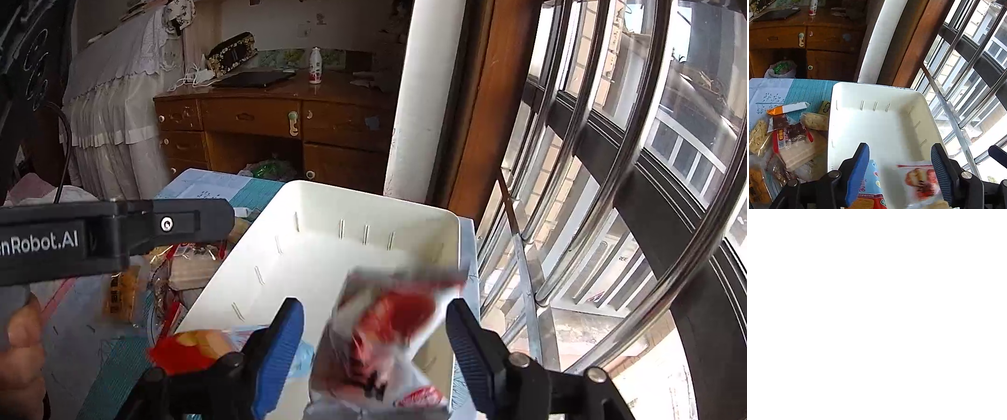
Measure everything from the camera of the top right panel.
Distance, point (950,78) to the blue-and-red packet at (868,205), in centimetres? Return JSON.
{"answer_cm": 48.8}
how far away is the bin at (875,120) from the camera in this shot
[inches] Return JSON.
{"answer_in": 15.8}
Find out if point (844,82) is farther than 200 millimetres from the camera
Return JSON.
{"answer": true}
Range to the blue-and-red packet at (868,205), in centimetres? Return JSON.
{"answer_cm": 19.3}
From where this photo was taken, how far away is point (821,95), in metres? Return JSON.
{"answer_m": 0.416}
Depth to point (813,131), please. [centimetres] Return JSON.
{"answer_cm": 28.6}
